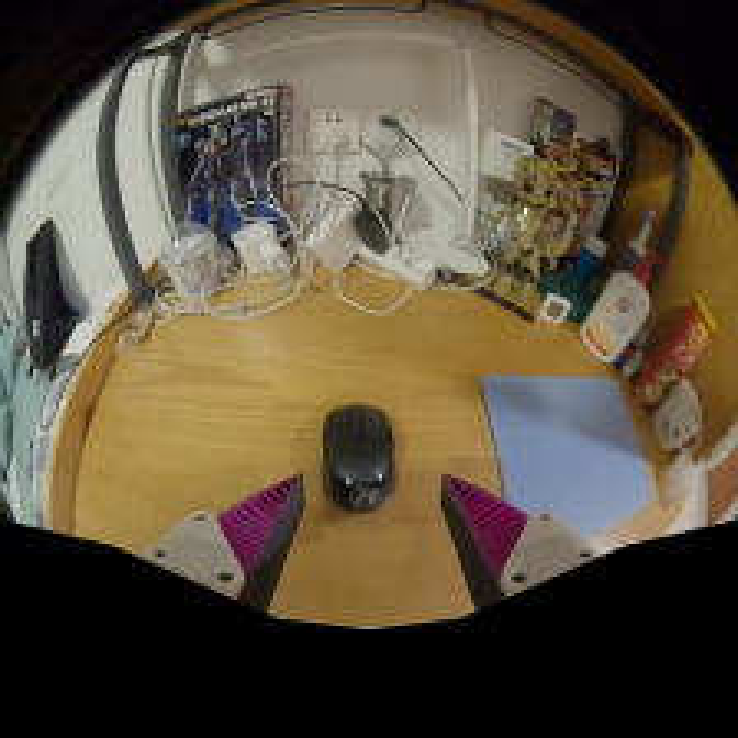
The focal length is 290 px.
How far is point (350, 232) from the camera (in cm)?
37.8
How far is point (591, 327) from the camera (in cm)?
34.8
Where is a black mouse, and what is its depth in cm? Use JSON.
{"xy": [357, 439], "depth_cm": 22.6}
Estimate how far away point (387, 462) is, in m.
0.213
